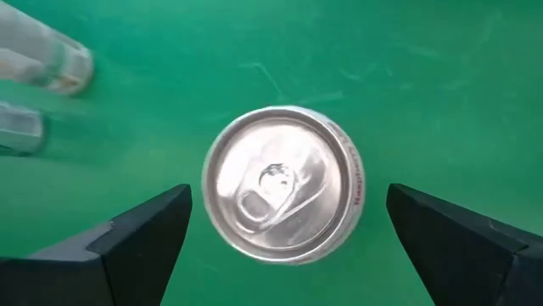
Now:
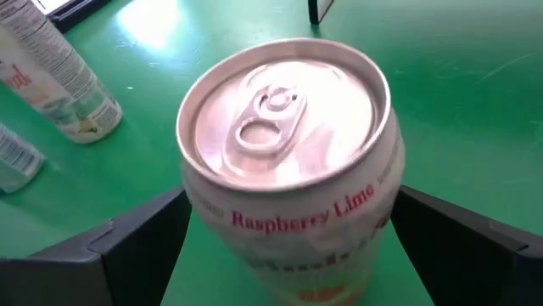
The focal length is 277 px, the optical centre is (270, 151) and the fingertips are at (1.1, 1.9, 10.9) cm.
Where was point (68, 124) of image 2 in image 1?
[49, 85]
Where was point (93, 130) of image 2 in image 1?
[74, 83]
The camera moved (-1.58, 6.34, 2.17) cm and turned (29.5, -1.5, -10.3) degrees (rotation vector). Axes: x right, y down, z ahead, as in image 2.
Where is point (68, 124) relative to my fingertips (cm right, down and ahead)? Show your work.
Match in image 1: (49, 85)
Lens distortion: small
Without the rotation = (49, 85) rotated by (-29.5, 1.5, 10.3) degrees = (67, 193)
Shift in y = 193 − 124 = 69 px
Pixels from centre = 193 − 151 = 42 px
Depth = (focal length × move down − pixels from centre × move ahead) / shift = (277 × 6.34 − 42 × 2.17) / 69 = (1756.18 − 91.14) / 69 = 1665.04 / 69 = 24.1 cm
Right of the camera ≈ -17.8 cm
Down from the camera ≈ -2.4 cm
From the fingertips = (right, down, depth) − fingertips = (-17.8, -2.4, 24.1) − (1.1, 1.9, 10.9) = (-18.9, -4.3, 13.2) cm
If I closed now, would that point be between the fingertips? no
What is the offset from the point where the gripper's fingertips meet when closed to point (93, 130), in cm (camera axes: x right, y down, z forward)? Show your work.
Match in image 1: (74, 83)
Lens distortion: small
Without the rotation = (74, 83) rotated by (-29.5, 1.5, 10.3) degrees = (91, 195)
Shift in y = 195 − 130 = 65 px
Pixels from centre = 195 − 151 = 44 px
Depth = (focal length × move down − pixels from centre × move ahead) / shift = (277 × 6.34 − 44 × 2.17) / 65 = (1756.18 − 95.48) / 65 = 1660.7 / 65 = 25.5 cm
Right of the camera = (x − centre x) × depth / focal length = (93 − 270) × 25.5 / 277 = -16.3 cm
Down from the camera = (y − centre y) × depth / focal length = (130 − 151) × 25.5 / 277 = -1.9 cm
From the fingertips = (right, down, depth) − fingertips = (-16.3, -1.9, 25.5) − (1.1, 1.9, 10.9) = (-17.4, -3.8, 14.6) cm
If I closed now, would that point be between the fingertips? no
